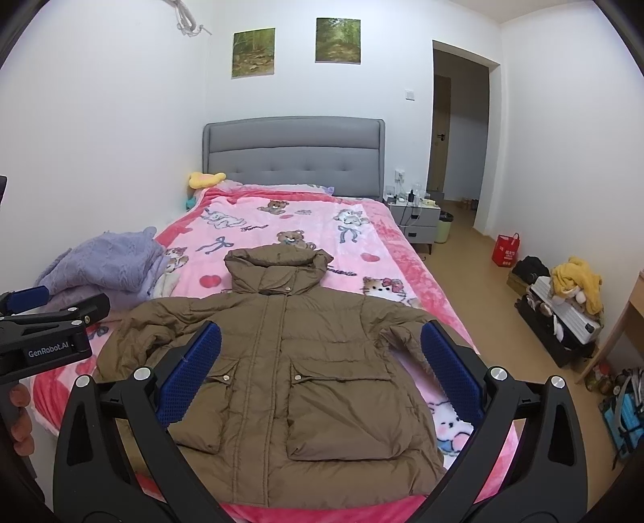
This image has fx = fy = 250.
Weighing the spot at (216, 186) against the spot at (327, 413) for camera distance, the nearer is the spot at (327, 413).
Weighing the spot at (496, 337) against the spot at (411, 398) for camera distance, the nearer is the spot at (411, 398).
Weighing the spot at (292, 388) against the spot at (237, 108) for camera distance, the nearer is the spot at (292, 388).
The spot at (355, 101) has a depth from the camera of 1903 millimetres.
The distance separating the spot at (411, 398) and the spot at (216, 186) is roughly 1832 millimetres.
